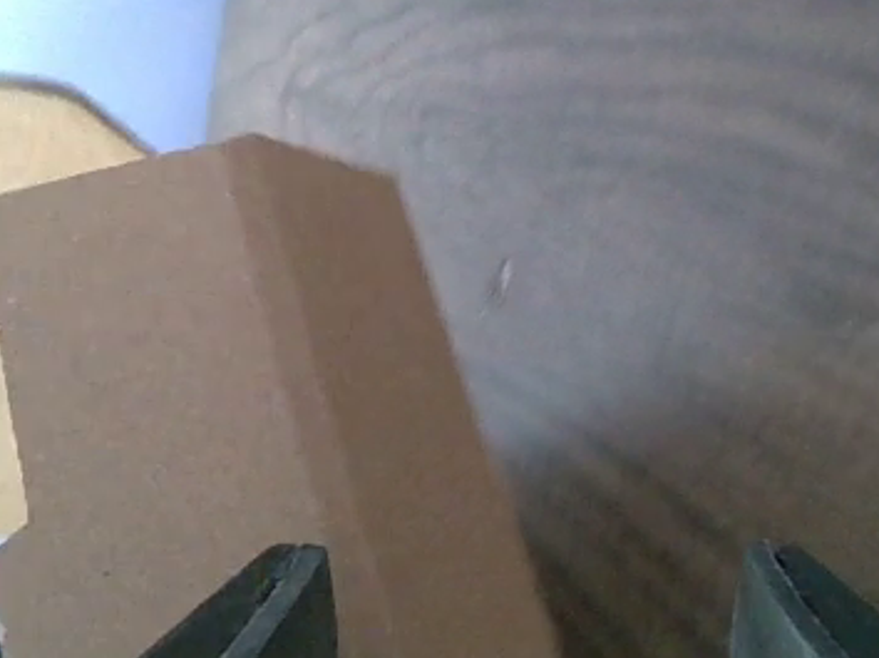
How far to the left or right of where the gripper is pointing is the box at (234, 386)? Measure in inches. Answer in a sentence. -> Laterally, the box at (234, 386) lies away from the gripper tips by 1.3 inches to the left.
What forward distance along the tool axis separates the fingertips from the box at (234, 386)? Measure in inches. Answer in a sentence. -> In the pointing direction, the distance still to close between the jaws and the box at (234, 386) is 0.7 inches.
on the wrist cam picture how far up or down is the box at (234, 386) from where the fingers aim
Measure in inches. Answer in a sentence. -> In the end effector frame, the vertical misalignment between the approach axis and the box at (234, 386) is 0.5 inches up.
